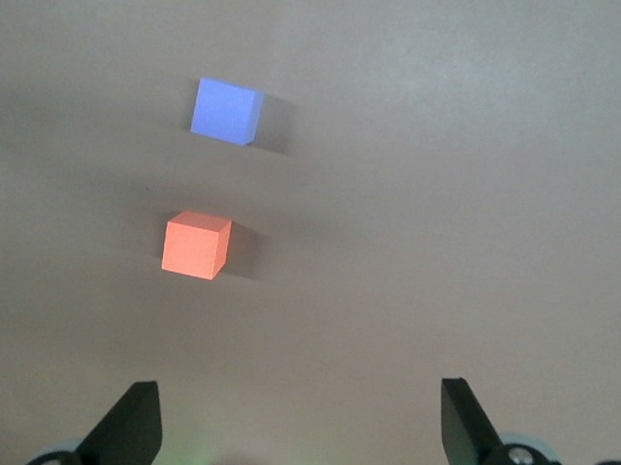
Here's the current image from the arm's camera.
Question: Give the pixel coordinates of an orange block. If something is missing from the image, reply "n/a".
Answer: (x=196, y=246)

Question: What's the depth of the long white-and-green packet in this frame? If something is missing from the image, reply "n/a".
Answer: n/a

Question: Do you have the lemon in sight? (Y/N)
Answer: N.

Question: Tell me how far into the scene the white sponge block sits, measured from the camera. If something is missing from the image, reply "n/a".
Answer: n/a

